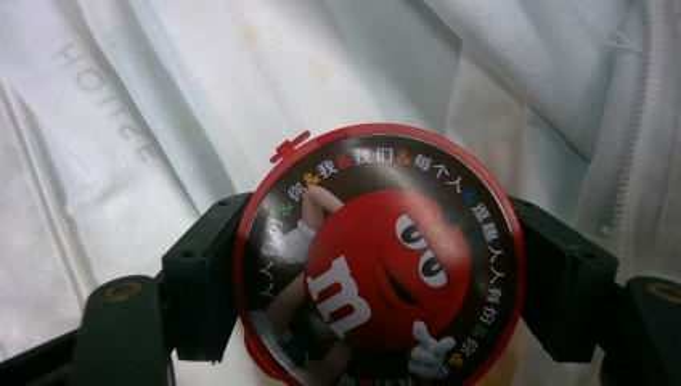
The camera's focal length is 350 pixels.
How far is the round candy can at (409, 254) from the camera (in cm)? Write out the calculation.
Actual size ≈ 5.5 cm
Edges: (235, 254), (522, 254)
Size in the image = 522 − 235 = 287 px
Distance from the camera = focal length × actual size / size in the image = 350 × 5.5 / 287 = 6.7 cm
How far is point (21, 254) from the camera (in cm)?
13.0
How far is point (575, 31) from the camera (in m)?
0.099
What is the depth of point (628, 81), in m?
0.089
